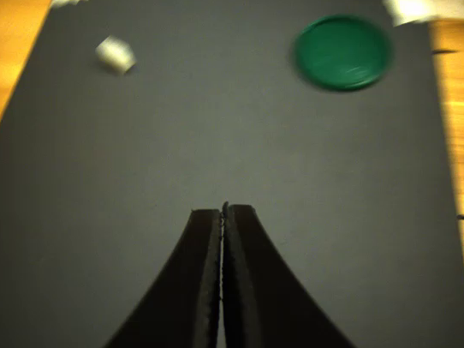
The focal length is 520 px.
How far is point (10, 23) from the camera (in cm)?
52.1
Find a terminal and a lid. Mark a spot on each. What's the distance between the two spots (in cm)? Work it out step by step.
Terminal: pixel (116, 54), depth ~ 48.2 cm
Lid: pixel (343, 52), depth ~ 46.6 cm
Gap in the image plane ~ 20.7 cm
Depth gap = 48.2 - 46.6 = 1.6 cm
Distance = sqrt(gap in the image plane**2 + depth gap**2) = sqrt(20.7**2 + 1.6**2) = 20.8 cm
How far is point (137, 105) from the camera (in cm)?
46.0
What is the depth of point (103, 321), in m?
0.35
